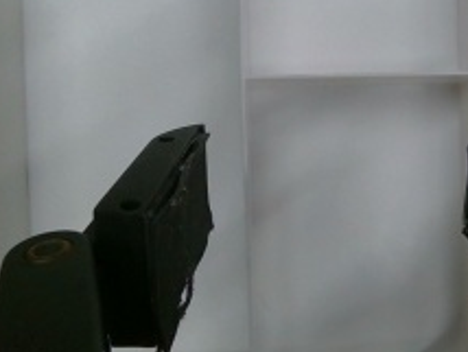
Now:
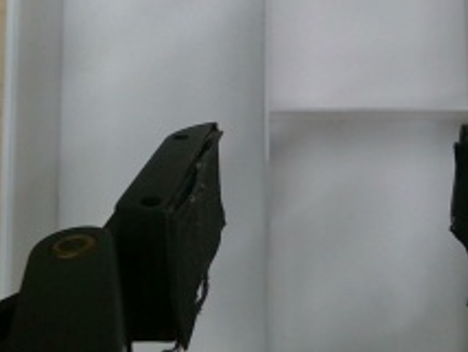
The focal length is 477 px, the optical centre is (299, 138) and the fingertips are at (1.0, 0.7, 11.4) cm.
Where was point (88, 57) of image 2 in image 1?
[51, 24]
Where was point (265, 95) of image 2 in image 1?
[242, 62]
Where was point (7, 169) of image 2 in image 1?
out of view
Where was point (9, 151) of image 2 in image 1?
out of view
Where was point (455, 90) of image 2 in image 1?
[444, 53]
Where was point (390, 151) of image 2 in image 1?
[376, 118]
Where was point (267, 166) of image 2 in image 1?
[246, 137]
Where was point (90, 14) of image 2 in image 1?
out of view
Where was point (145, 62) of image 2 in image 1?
[113, 29]
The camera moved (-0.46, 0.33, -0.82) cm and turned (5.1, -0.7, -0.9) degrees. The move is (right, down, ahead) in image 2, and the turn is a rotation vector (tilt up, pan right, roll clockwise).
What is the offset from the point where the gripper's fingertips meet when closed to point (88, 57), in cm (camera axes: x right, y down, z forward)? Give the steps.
In image 1: (51, 24)
Lens distortion: small
With the camera's turn undone = (51, 24) rotated by (-5.1, 0.7, 0.9) degrees = (64, 65)
Shift in x = 64 - 88 = -24 px
Pixels from centre = 64 - 299 = -235 px
Depth = (focal length · move right - pixels from centre · move ahead) / shift = (477 · (-0.46) - (-235) · (-0.82)) / (-24) = (-219.42 - 192.7) / (-24) = -412.12 / (-24) = 17.2 cm
Right of the camera = (x - centre x) · depth / focal length = (88 - 299) · 17.2 / 477 = -7.6 cm
Down from the camera = (y - centre y) · depth / focal length = (57 - 138) · 17.2 / 477 = -2.9 cm
From the fingertips = (right, down, depth) - fingertips = (-7.6, -2.9, 17.2) - (1.0, 0.7, 11.4) = (-8.6, -3.6, 5.8) cm
Between the fingers? no
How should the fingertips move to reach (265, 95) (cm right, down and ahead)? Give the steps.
In image 1: (242, 62)
Lens distortion: small
With the camera's turn undone = (242, 62) rotated by (-5.1, 0.7, 0.9) degrees = (249, 104)
Shift in x = 249 - 265 = -16 px
Pixels from centre = 249 - 299 = -50 px
Depth = (focal length · move right - pixels from centre · move ahead) / shift = (477 · (-0.46) - (-50) · (-0.82)) / (-16) = (-219.42 - 41) / (-16) = -260.42 / (-16) = 16.3 cm
Right of the camera = (x - centre x) · depth / focal length = (265 - 299) · 16.3 / 477 = -1.2 cm
Down from the camera = (y - centre y) · depth / focal length = (95 - 138) · 16.3 / 477 = -1.5 cm
From the fingertips = (right, down, depth) - fingertips = (-1.2, -1.5, 16.3) - (1.0, 0.7, 11.4) = (-2.2, -2.2, 4.9) cm
Between the fingers? no
